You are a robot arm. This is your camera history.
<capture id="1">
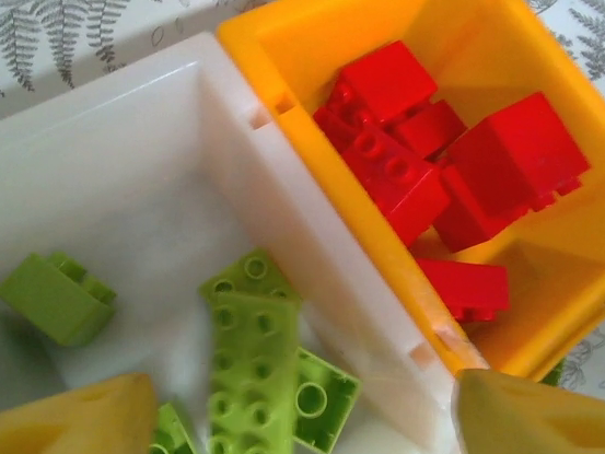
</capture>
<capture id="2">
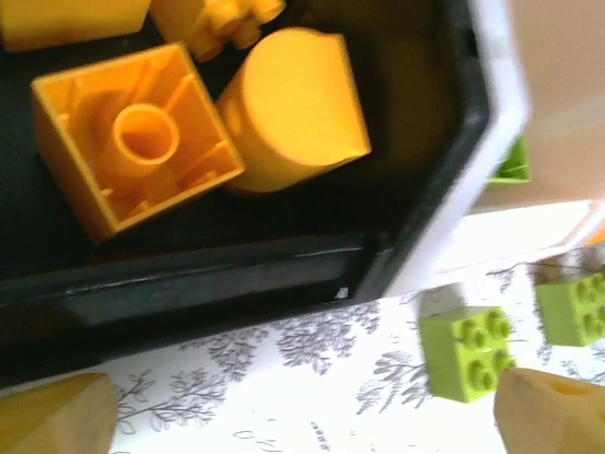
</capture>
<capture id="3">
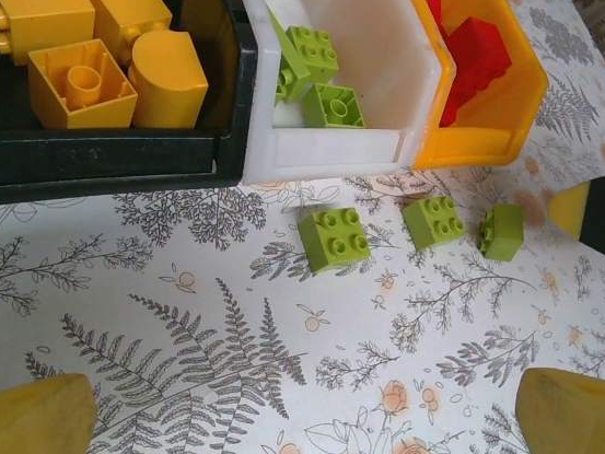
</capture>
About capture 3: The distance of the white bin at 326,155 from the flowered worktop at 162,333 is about 12.6 centimeters.
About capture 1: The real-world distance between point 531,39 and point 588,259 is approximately 10.4 centimeters.
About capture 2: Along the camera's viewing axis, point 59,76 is 8.0 centimeters out.
